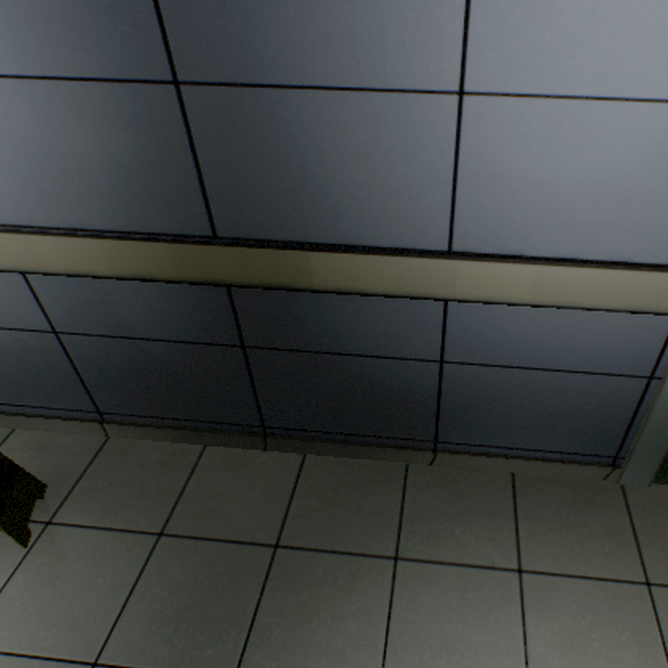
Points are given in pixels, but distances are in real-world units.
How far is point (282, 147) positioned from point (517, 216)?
0.76 metres

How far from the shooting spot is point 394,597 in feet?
6.25

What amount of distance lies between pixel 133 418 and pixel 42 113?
1.40 metres

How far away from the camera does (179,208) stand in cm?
183

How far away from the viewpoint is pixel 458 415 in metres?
2.16

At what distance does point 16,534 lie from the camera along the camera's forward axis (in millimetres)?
2229

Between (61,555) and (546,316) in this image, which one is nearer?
(546,316)

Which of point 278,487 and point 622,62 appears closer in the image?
point 622,62

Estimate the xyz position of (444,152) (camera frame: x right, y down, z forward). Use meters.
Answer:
(0.33, -0.54, 1.51)

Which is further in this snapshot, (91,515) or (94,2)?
(91,515)

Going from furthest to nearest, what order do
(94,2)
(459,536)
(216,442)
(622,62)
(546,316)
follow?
(216,442) > (459,536) > (546,316) > (94,2) > (622,62)

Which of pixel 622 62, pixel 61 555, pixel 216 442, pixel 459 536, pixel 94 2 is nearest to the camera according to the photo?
pixel 622 62

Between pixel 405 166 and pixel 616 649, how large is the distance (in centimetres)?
182

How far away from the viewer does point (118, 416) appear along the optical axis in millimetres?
2633

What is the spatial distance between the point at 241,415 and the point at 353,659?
1.14 metres

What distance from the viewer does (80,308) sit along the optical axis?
87.6 inches

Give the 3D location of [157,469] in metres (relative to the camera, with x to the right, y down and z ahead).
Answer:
(-0.82, 0.65, 2.52)

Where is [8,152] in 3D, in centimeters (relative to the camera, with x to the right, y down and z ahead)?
(-103, -58, 185)

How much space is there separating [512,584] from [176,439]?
5.59 feet

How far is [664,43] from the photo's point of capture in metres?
1.22

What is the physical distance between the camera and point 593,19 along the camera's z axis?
1.23 metres

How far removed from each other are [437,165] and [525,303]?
55 centimetres

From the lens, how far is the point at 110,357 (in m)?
2.38
